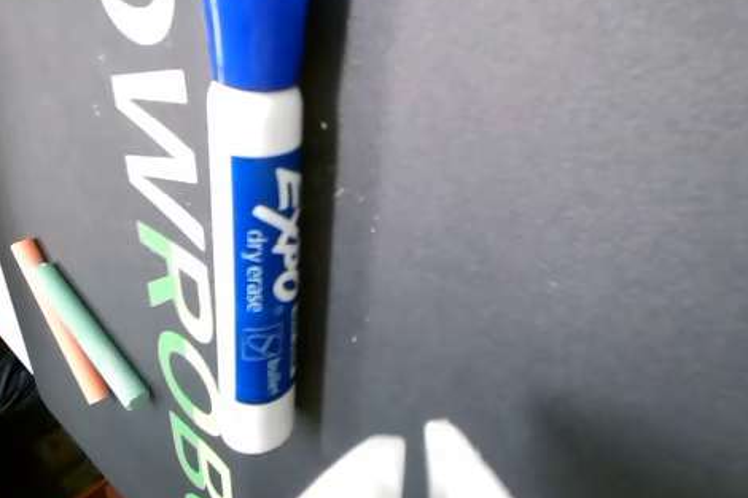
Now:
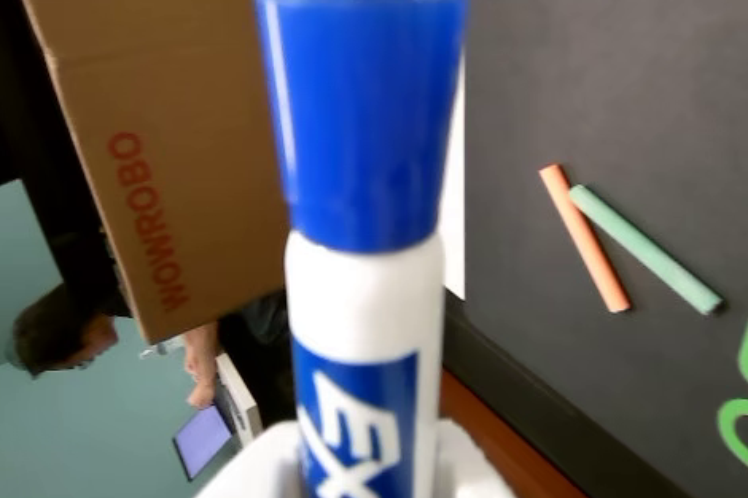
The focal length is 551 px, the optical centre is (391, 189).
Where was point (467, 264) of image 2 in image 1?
[27, 342]
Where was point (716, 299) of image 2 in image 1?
[145, 390]
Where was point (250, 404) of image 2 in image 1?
out of view
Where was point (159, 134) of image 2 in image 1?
out of view
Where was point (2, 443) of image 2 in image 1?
out of view
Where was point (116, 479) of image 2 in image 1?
out of view
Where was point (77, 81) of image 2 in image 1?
out of view
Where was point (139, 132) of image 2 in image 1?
out of view
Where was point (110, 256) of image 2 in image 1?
out of view
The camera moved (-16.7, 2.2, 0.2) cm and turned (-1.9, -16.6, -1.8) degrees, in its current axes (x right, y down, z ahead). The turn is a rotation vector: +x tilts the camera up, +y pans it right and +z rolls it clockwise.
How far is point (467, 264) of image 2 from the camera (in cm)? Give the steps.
Same point in image 1: (27, 342)
Lens distortion: small
With the camera's turn undone = (27, 342) rotated by (1.9, 16.6, 1.8) degrees = (222, 296)
Disparity in x = 222 - 467 = -245 px
Pixels from centre = 222 - 391 = -169 px
Depth = (focal length · move right - pixels from centre · move ahead) / disparity = (551 · (-16.7) - (-169) · 0.2) / (-245) = (-9201.7 - (-33.8)) / (-245) = -9167.9 / (-245) = 37.4 cm
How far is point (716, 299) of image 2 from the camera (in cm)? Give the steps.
Same point in image 1: (145, 390)
Lens distortion: small
With the camera's turn undone = (145, 390) rotated by (1.9, 16.6, 1.8) degrees = (315, 350)
Disparity in x = 315 - 716 = -401 px
Pixels from centre = 315 - 391 = -76 px
Depth = (focal length · move right - pixels from centre · move ahead) / disparity = (551 · (-16.7) - (-76) · 0.2) / (-401) = (-9201.7 - (-15.2)) / (-401) = -9186.5 / (-401) = 22.9 cm
